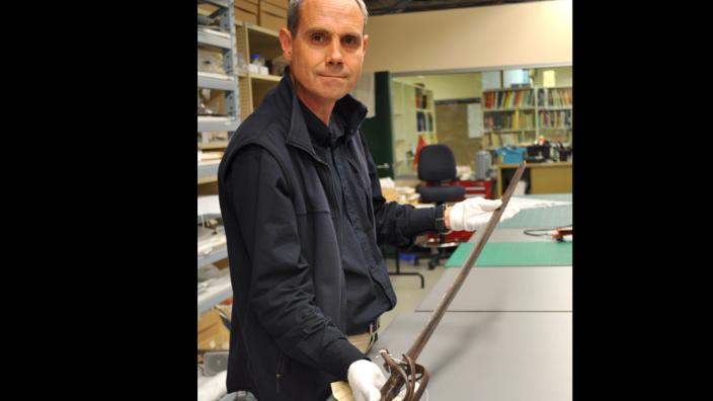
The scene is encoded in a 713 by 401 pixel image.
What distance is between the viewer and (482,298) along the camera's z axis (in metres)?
1.96

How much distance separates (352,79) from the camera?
1.20 m

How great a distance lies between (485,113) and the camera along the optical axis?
8484mm

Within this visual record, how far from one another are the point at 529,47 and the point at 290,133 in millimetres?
6715

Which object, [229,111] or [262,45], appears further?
[262,45]

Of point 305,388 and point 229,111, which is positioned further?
point 229,111

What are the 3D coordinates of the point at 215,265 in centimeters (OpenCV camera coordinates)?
(-71, 33, 299)

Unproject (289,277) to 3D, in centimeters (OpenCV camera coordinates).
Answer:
(-12, 14, 107)

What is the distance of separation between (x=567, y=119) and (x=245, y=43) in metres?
5.51

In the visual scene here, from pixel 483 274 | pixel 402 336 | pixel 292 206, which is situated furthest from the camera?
pixel 483 274

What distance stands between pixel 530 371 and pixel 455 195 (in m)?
4.89

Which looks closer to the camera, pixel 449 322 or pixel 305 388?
pixel 305 388

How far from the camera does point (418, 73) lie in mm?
7586

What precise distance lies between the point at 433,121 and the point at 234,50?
262 inches

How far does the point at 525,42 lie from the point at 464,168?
1.73 metres

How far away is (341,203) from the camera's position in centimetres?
131

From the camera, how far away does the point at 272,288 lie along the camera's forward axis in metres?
1.06

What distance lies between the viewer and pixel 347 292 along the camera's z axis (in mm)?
1305

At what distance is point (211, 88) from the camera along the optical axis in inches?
96.7

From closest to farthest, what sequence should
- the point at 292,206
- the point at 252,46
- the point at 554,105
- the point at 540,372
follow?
the point at 292,206 < the point at 540,372 < the point at 252,46 < the point at 554,105

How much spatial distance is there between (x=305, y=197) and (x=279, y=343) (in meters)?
0.29

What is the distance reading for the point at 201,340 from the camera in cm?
282

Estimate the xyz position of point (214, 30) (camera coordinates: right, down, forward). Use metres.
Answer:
(-0.58, -0.70, 2.46)
